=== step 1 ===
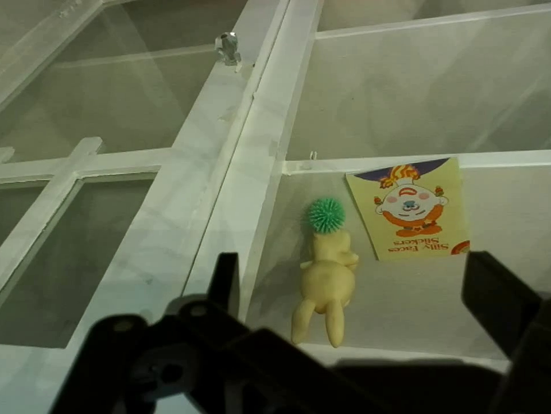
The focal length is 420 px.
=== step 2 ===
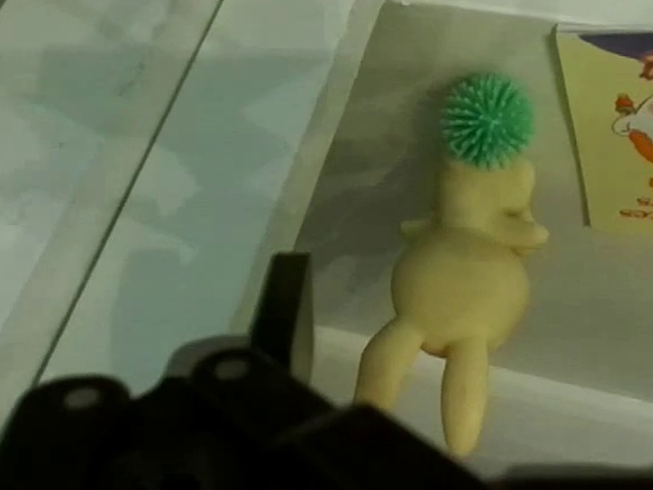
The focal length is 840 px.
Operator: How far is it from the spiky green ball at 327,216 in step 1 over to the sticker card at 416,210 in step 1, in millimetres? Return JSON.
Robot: {"estimate_mm": 94}
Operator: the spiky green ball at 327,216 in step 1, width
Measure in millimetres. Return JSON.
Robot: {"estimate_mm": 42}
